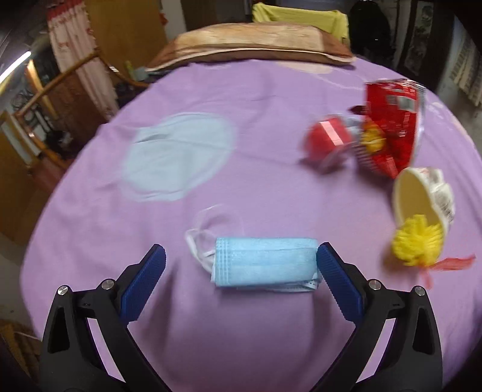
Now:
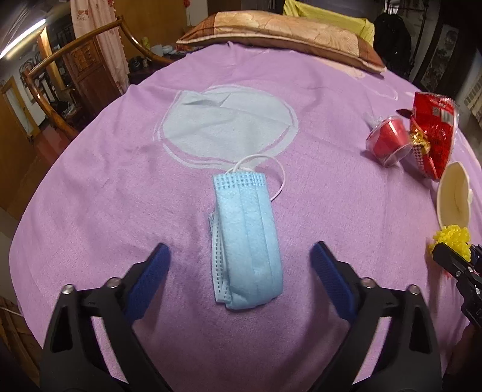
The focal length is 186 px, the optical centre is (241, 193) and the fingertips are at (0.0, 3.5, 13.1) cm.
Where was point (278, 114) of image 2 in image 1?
[216, 138]
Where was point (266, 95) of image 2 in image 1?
[211, 118]
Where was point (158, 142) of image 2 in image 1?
[119, 179]
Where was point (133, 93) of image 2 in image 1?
[103, 134]
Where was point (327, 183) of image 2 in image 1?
[250, 202]
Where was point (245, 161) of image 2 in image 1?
[179, 190]
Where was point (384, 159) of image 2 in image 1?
[320, 167]
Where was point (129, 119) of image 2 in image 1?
[100, 160]
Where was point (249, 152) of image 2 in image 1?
[184, 181]
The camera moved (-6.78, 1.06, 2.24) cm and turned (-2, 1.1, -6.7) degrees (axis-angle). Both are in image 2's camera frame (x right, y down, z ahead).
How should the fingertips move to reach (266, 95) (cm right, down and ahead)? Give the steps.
Same point in image 1: (211, 118)
Lens distortion: too large to triangulate
Depth ≈ 21.8 cm
Right of the camera ≈ 3.3 cm
Down from the camera ≈ -12.9 cm
Offset = (right, down, depth) − fingertips = (3.3, -12.9, 21.8) − (0.0, 3.5, 13.1) = (3.3, -16.4, 8.7) cm
Between the fingers? no
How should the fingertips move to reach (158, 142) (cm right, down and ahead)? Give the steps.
Same point in image 1: (119, 179)
Lens distortion: too large to triangulate
Depth ≈ 16.5 cm
Right of the camera ≈ -8.2 cm
Down from the camera ≈ -5.0 cm
Offset = (right, down, depth) − fingertips = (-8.2, -5.0, 16.5) − (0.0, 3.5, 13.1) = (-8.2, -8.5, 3.4) cm
Between the fingers? no
